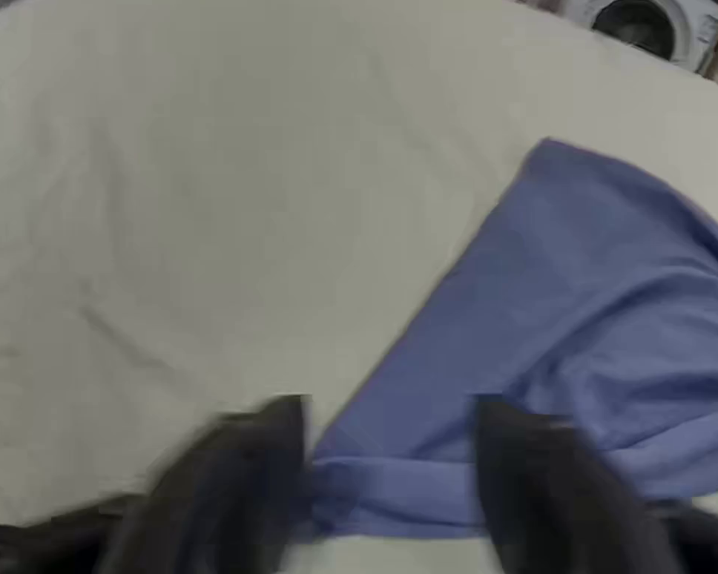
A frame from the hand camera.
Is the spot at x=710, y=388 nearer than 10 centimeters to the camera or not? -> Nope.
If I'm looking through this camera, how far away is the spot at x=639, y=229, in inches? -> The spot at x=639, y=229 has a depth from the camera of 12.7 inches.
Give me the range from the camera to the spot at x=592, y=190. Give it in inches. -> The spot at x=592, y=190 is at a depth of 13.2 inches.
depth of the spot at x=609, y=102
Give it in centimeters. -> In this image, the depth of the spot at x=609, y=102 is roughly 48.8 centimeters.
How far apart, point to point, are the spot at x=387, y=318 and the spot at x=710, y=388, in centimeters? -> Measured point to point, the spot at x=387, y=318 and the spot at x=710, y=388 are 25.8 centimeters apart.
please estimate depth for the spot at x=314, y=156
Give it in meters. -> Along the camera's viewing axis, the spot at x=314, y=156 is 0.308 meters out.
